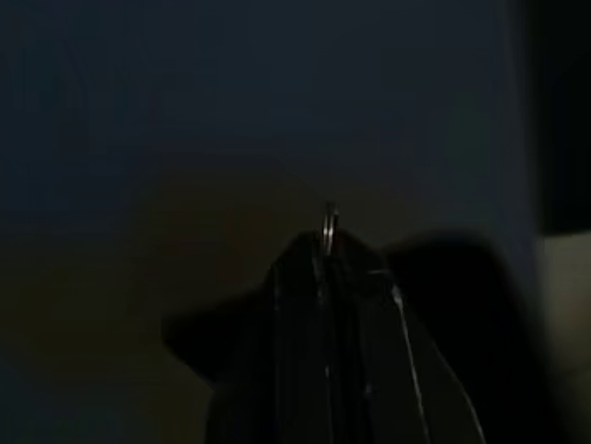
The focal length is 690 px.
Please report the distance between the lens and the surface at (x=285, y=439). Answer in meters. About 0.072 m.
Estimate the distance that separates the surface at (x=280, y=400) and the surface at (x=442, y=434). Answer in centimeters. About 1.7 cm.
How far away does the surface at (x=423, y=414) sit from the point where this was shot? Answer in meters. About 0.075 m.
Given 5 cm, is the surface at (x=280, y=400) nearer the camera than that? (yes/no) No.
